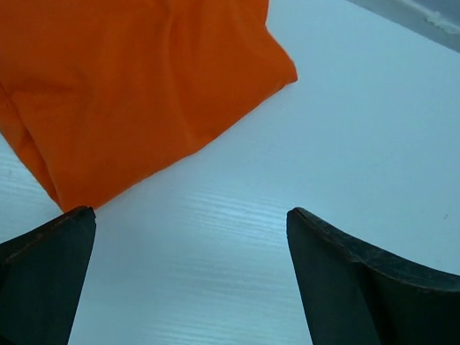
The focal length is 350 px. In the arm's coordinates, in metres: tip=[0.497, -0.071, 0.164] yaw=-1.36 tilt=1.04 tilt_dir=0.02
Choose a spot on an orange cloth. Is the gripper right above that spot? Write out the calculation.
Orange cloth: pixel (109, 67)
Going straight down, the gripper lands at: (144, 215)
Gap right in the picture ≈ -0.033 m
Gap up in the picture ≈ 0.106 m
Picture right, in the arm's axes = (cos(yaw), sin(yaw)) = (cos(-1.36), sin(-1.36)) = (0.209, -0.978)
Picture up, in the arm's axes = (-sin(yaw), cos(yaw)) = (0.978, 0.209)
Move = gap right × picture right + gap up × picture up = -0.033 × (0.209, -0.978) + 0.106 × (0.978, 0.209) = (0.097, 0.054) m
Goal = tip + move = (0.497, -0.071) + (0.097, 0.054) = (0.594, -0.017) m
Length of the move = √(0.097² + 0.054²) = 0.111 m
Lined up (within 0.02 m)? 0.111 ≥ 0.02, so no
